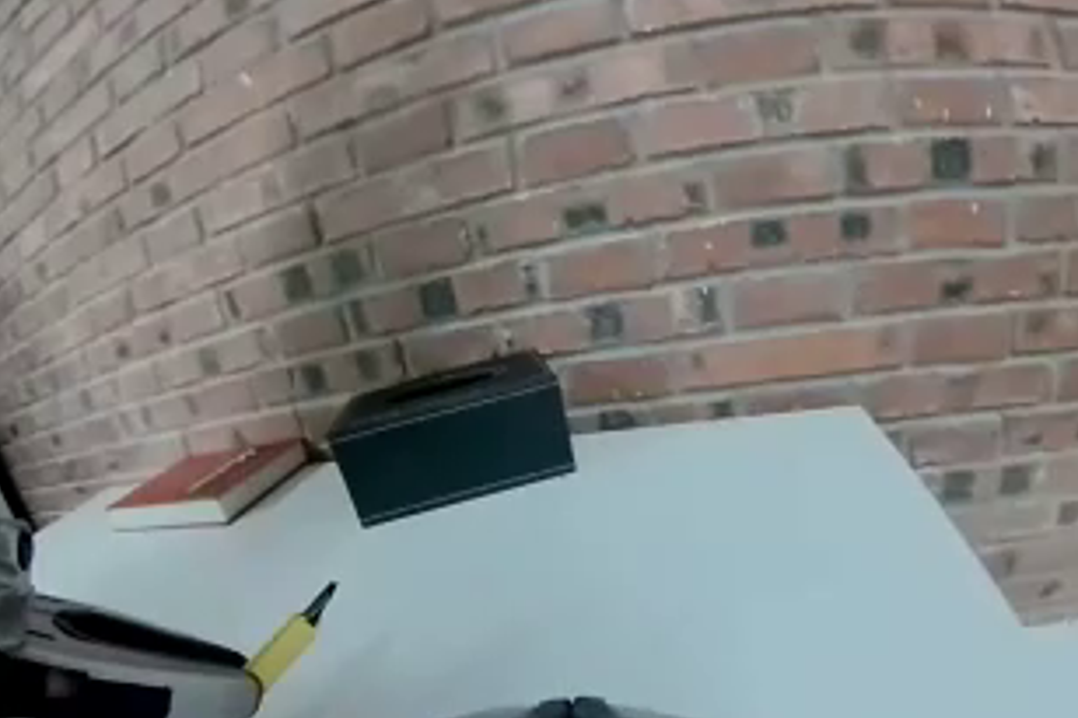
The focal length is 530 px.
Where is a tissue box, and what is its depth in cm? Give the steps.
Pixel: (435, 439)
Endpoints: (339, 466), (562, 407)
Apparent size = √((562 − 339)² + (466 − 407)²) = 231 px
Physical size ≈ 19.7 cm
Distance = focal length × physical size / apparent size = 530 × 19.7 / 231 = 45.2 cm
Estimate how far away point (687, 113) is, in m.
0.437
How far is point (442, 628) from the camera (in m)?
0.312
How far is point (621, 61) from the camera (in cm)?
42.7
